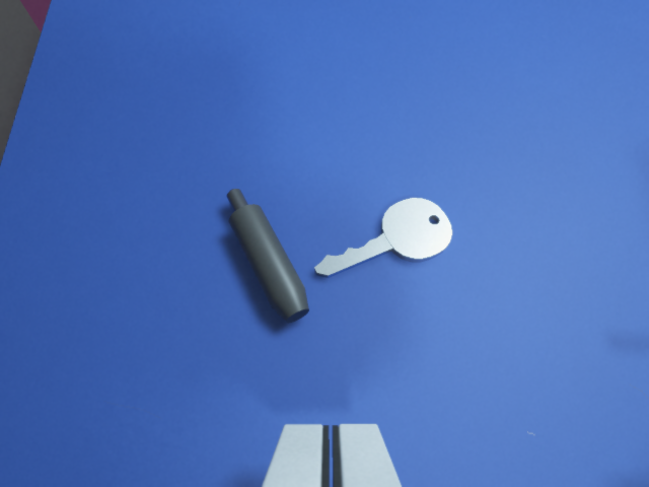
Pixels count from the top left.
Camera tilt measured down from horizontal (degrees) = 63
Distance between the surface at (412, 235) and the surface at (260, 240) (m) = 0.052
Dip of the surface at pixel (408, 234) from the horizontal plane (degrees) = 0
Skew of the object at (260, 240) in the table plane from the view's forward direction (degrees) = 29
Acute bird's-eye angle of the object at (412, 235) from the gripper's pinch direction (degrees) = 24
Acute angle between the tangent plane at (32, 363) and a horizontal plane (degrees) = 0
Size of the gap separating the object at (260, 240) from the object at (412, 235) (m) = 0.007
